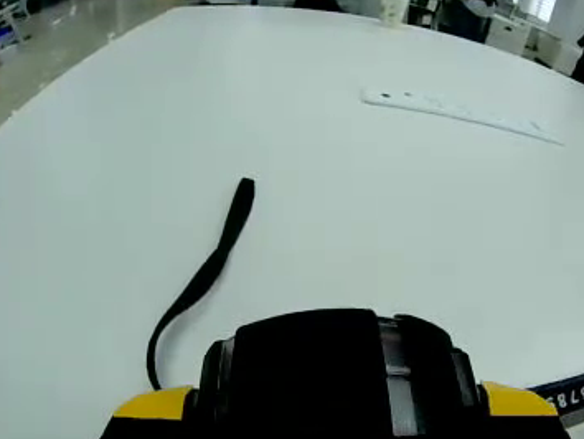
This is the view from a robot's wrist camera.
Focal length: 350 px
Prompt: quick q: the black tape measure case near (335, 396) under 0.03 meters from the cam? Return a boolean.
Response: False

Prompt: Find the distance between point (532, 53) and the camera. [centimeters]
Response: 411.6 centimeters

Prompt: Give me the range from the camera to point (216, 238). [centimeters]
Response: 22.0 centimeters

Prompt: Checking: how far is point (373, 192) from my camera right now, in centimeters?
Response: 26.3 centimeters

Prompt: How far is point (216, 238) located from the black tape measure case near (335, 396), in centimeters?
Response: 16.3 centimeters

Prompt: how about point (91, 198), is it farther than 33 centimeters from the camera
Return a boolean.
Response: False

